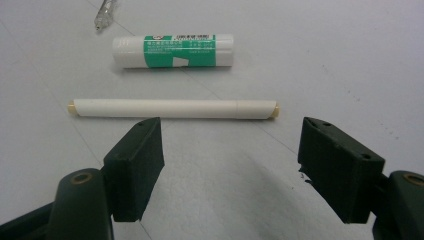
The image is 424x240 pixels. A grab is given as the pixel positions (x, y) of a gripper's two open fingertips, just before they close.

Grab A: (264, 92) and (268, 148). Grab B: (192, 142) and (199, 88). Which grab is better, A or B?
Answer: B

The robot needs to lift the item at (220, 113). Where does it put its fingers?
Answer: [[168, 131], [175, 95]]

